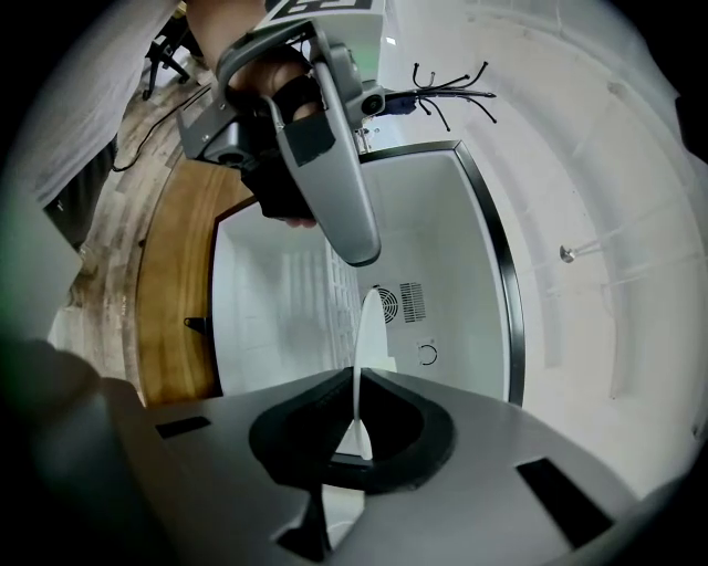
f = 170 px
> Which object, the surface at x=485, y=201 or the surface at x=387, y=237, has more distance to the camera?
The surface at x=387, y=237.
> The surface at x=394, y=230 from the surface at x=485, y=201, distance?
Straight line: 24.5 centimeters.
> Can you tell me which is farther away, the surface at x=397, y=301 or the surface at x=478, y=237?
The surface at x=397, y=301 lies farther out.
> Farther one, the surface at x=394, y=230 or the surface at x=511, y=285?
The more distant is the surface at x=394, y=230.
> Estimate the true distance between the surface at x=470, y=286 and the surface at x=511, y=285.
Looks like 6.6 centimeters.
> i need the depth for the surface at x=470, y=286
Close to 20.9 centimeters.
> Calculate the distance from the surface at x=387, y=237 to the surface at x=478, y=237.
Roughly 24.8 centimeters.
